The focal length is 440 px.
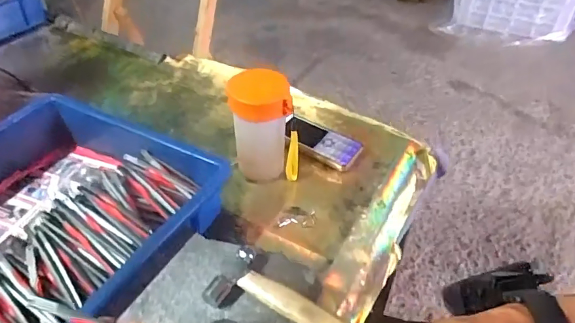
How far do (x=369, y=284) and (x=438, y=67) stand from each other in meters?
1.529

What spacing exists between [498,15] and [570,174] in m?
0.966

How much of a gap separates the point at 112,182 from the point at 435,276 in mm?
876

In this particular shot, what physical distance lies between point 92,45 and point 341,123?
0.502 meters

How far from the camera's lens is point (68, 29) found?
851 mm

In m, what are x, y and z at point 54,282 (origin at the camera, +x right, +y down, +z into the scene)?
(-0.206, 0.107, 0.396)

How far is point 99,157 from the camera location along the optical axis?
58.8cm

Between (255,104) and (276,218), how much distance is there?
0.143 meters

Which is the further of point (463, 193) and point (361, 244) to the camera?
point (463, 193)

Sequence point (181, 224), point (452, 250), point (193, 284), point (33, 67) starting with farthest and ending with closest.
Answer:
1. point (452, 250)
2. point (33, 67)
3. point (181, 224)
4. point (193, 284)

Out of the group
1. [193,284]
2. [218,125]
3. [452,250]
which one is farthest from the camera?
[452,250]

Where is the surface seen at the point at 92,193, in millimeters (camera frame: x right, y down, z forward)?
(-203, 34, 463)

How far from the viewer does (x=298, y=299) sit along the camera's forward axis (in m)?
0.370

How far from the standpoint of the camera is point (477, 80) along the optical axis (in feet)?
6.421

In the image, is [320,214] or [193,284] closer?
[193,284]

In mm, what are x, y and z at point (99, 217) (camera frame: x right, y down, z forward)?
(-187, 56, 446)

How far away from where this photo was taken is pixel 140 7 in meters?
1.263

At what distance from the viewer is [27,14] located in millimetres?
831

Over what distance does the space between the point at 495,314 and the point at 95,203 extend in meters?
0.375

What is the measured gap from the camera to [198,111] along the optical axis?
69.6 cm

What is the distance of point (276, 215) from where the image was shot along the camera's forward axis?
0.537 m

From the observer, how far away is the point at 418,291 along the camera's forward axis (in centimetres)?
106.8

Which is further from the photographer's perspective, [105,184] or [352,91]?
[352,91]
